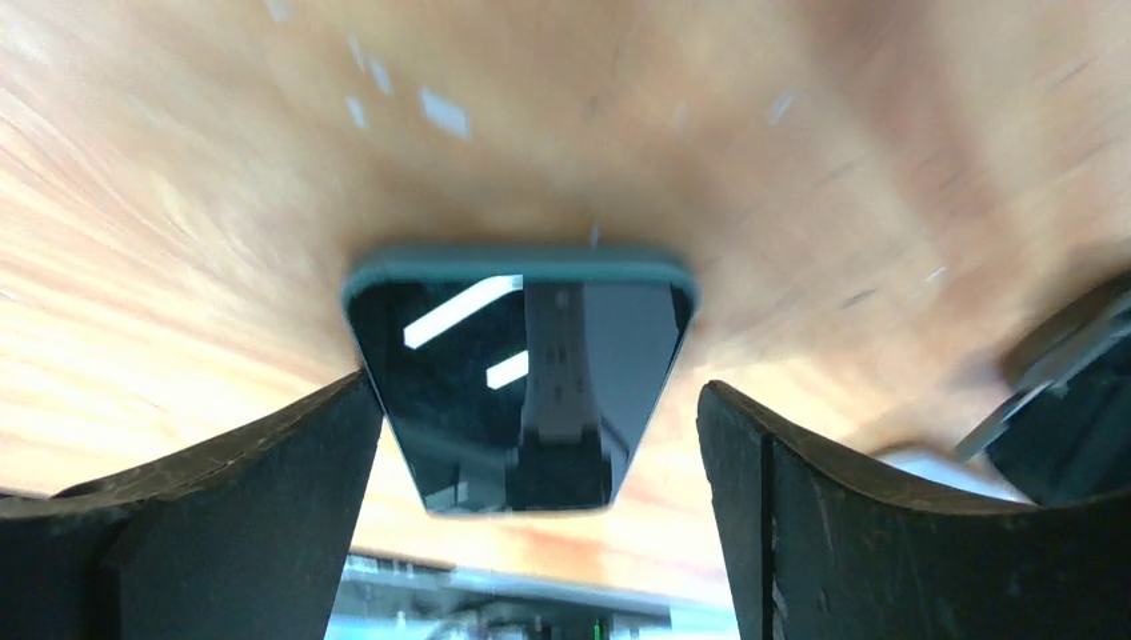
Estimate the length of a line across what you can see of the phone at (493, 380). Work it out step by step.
True size ≈ 7.4 cm
Endpoints: (373, 381), (666, 379)
Size in the image = √((666 - 373)² + (381 - 379)²) = 293 px
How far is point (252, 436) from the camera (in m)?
0.099
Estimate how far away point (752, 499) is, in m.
0.105
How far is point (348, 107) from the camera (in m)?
0.088
